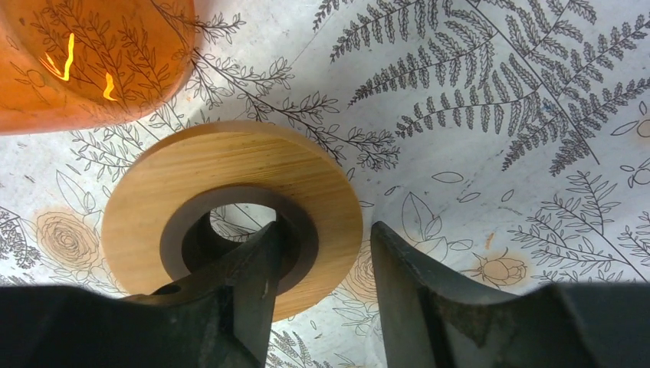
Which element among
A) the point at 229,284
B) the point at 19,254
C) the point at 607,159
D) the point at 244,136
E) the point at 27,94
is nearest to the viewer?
the point at 229,284

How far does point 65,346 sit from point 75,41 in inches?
5.88

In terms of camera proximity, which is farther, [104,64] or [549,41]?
[104,64]

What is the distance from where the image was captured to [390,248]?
107mm

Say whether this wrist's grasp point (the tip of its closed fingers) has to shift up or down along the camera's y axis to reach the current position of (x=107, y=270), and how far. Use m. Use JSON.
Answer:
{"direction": "down", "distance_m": 0.029}

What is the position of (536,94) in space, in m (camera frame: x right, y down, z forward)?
(0.077, -0.034, 0.120)

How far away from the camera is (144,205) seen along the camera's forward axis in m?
0.11

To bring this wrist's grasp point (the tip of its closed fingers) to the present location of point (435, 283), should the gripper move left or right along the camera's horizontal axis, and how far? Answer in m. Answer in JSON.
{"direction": "right", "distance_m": 0.026}

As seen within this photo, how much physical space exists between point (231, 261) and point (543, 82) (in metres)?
0.12

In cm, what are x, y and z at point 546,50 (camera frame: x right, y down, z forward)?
(7.6, -4.8, 11.4)

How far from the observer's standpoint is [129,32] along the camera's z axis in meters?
0.13

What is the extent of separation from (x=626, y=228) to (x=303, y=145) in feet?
0.46

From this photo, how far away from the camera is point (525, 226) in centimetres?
14.3

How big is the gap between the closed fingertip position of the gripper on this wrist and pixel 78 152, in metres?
0.12

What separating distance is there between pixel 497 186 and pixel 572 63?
5.1 cm

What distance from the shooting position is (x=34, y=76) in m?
0.14

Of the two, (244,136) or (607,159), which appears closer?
(244,136)

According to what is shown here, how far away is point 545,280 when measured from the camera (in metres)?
0.15

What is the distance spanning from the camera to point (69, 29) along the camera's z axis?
5.25 inches

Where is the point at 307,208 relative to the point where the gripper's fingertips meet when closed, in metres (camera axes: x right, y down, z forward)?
(-0.006, -0.011, -0.033)

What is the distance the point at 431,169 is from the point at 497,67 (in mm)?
44

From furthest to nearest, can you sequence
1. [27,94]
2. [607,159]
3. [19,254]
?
[19,254]
[27,94]
[607,159]

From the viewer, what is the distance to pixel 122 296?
0.647 ft

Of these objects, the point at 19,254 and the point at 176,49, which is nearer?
the point at 176,49

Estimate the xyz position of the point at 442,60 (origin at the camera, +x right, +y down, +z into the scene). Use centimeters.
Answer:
(4.2, -4.6, 12.0)

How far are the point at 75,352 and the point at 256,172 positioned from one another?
0.249 ft

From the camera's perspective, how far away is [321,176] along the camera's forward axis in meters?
0.11
